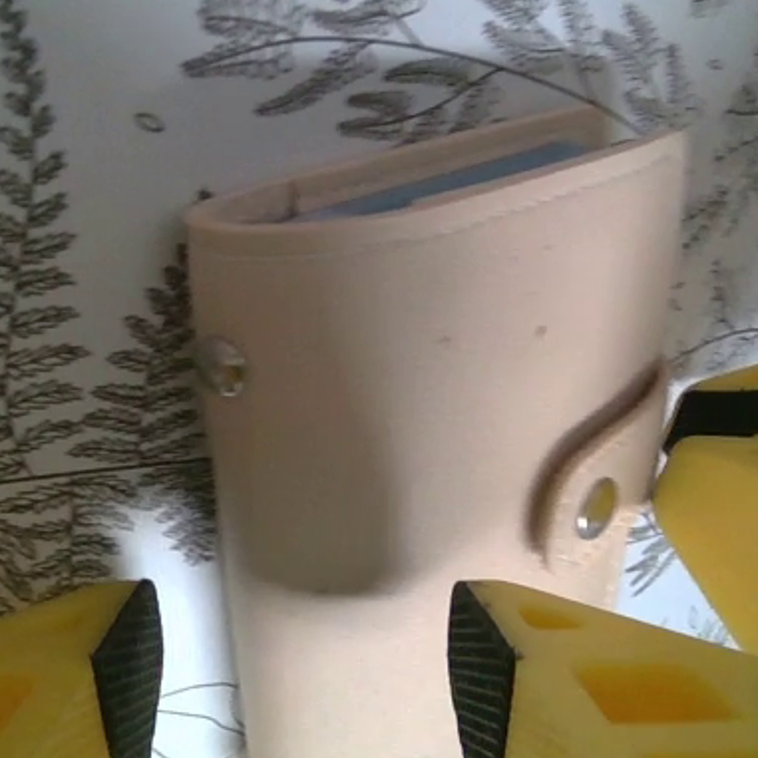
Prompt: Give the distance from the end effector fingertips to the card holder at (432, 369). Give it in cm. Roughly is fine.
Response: 3 cm in a straight line.

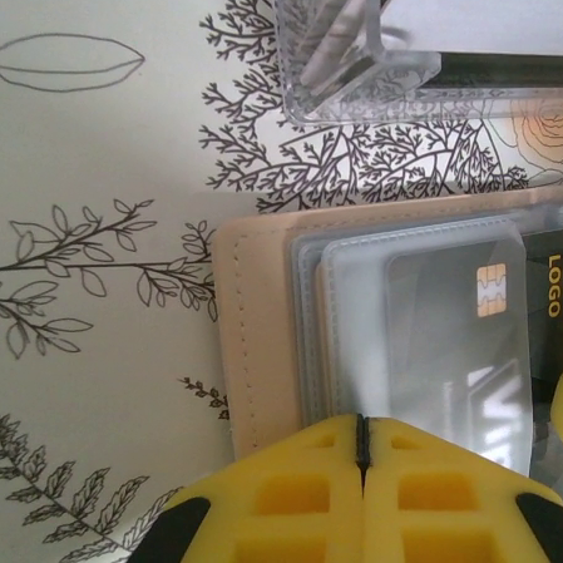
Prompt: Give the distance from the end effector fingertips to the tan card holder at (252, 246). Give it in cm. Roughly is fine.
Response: 4 cm in a straight line.

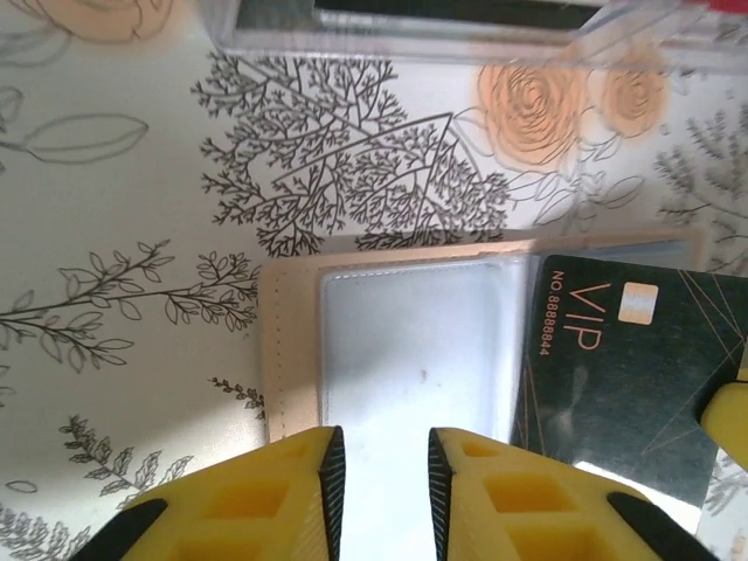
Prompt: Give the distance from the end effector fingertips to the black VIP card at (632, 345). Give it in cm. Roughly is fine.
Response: 8 cm in a straight line.

